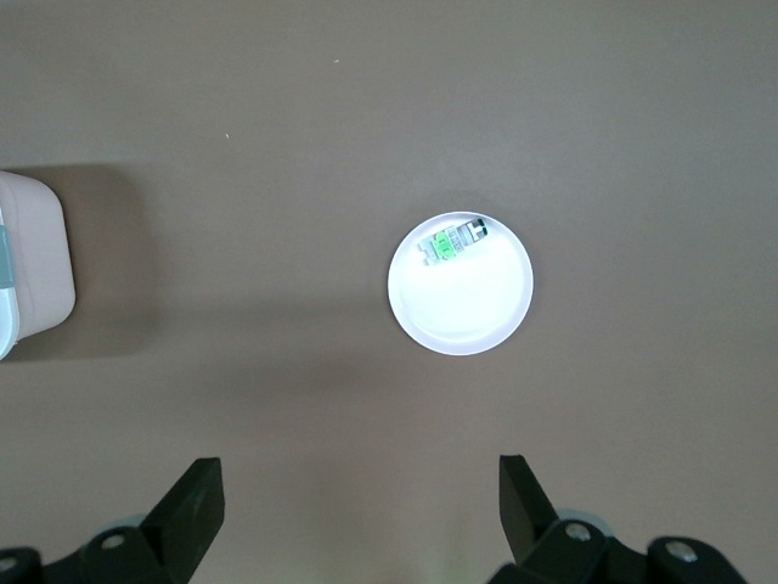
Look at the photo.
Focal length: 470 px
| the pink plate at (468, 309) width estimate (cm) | 18.4 |
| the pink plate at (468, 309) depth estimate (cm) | 61.7 |
